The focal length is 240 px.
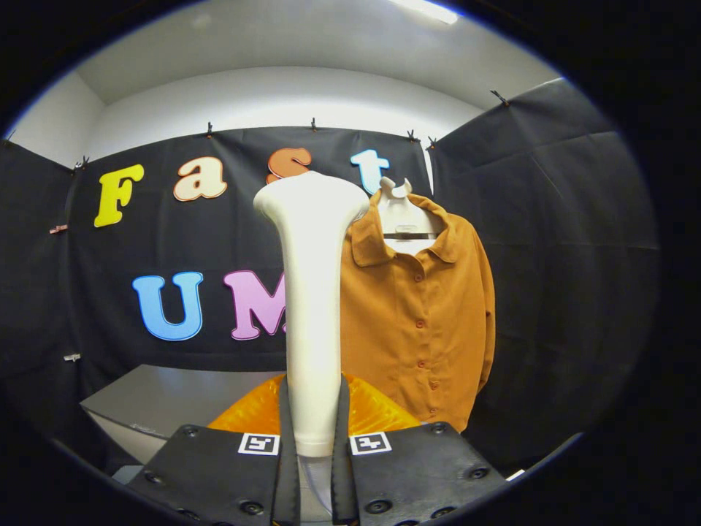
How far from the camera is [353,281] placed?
0.421 metres

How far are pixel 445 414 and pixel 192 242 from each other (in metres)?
1.046

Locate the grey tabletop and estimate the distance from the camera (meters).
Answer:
(173, 399), 0.317 meters

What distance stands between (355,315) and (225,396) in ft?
1.119

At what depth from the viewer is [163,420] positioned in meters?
0.234

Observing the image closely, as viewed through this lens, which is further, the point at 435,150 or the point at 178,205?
the point at 435,150

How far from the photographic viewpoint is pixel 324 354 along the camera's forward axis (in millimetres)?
110

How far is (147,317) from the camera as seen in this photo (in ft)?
2.240

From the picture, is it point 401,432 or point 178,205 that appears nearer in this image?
point 401,432

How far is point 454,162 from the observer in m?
1.082

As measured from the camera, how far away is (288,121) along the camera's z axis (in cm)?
98.9

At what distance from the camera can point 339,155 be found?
1040 millimetres

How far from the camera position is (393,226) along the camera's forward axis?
1.522 ft

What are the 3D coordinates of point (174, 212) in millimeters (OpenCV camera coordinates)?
(-706, -251, 762)

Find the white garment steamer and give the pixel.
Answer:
(311, 291)

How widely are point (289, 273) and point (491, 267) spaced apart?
3.236ft

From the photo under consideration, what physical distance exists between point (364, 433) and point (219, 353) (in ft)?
3.107

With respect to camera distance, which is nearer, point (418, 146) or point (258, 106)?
point (258, 106)

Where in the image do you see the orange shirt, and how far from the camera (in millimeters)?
(421, 313), 438 millimeters

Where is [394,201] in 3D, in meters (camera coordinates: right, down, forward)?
(0.096, -0.149, 0.486)
